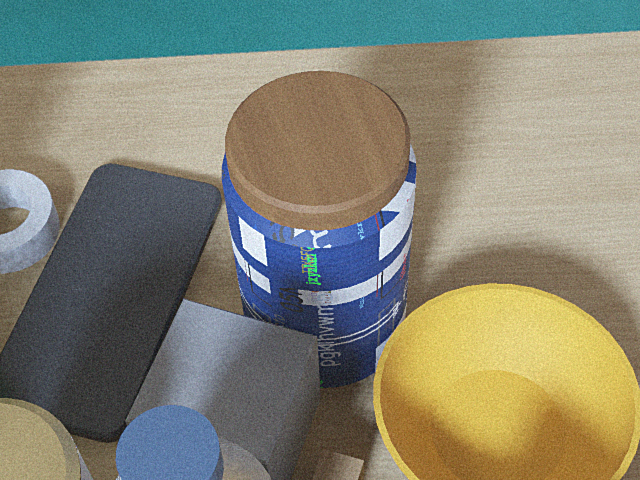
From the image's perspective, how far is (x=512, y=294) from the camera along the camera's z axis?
501 mm

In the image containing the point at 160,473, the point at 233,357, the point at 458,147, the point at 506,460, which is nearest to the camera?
the point at 160,473

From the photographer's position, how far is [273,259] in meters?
0.428

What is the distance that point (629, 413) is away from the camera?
46.8 cm

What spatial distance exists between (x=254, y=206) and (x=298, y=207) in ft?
0.068

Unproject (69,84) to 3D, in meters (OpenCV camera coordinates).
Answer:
(-0.146, -0.091, 0.632)

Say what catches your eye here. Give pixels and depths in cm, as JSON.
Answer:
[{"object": "cube", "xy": [239, 381], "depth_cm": 44.9}, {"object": "jar", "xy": [323, 214], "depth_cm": 40.1}]

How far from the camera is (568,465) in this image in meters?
0.482

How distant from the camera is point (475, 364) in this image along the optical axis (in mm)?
513

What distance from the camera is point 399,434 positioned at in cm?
48.0

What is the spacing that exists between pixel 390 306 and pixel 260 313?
0.057m

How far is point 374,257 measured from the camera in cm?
43.0

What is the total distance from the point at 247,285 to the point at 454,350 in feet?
0.360

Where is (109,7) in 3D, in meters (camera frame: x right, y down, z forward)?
(-0.379, -0.418, 1.944)

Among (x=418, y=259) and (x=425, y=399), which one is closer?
(x=425, y=399)

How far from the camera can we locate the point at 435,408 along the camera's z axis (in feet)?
1.650

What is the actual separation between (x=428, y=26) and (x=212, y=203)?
1395mm

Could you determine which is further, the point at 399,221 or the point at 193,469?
the point at 399,221
